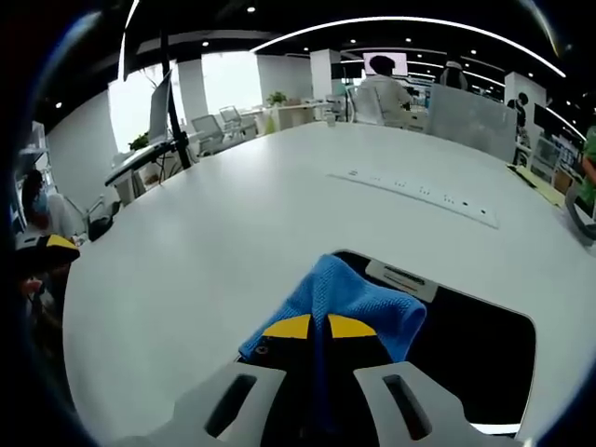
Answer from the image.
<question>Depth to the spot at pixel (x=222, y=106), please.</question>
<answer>4.090 m</answer>
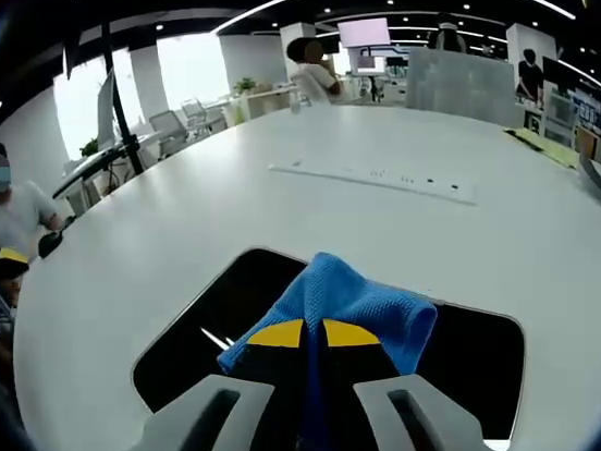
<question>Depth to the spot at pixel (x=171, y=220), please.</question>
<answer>0.269 m</answer>
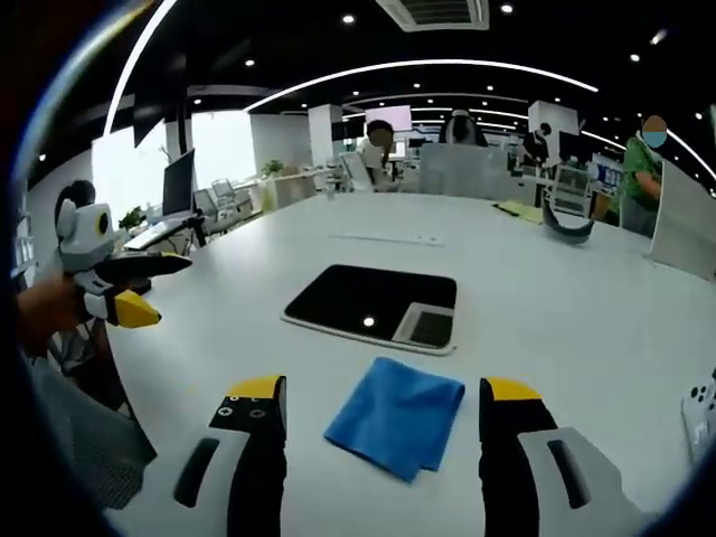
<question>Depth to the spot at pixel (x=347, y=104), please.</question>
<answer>5.739 m</answer>
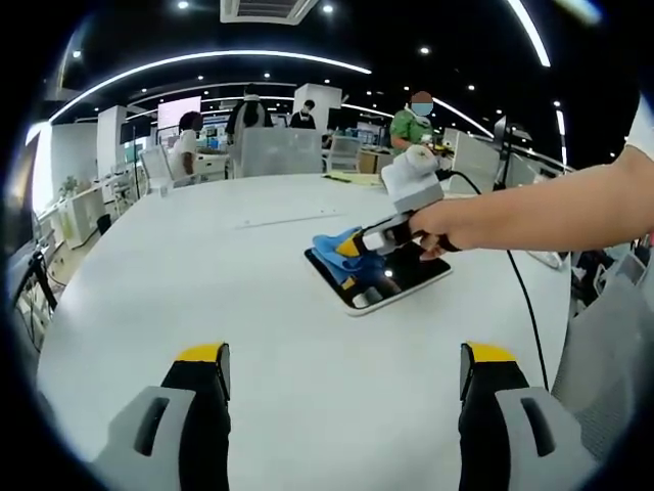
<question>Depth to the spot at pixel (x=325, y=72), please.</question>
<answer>4.118 m</answer>
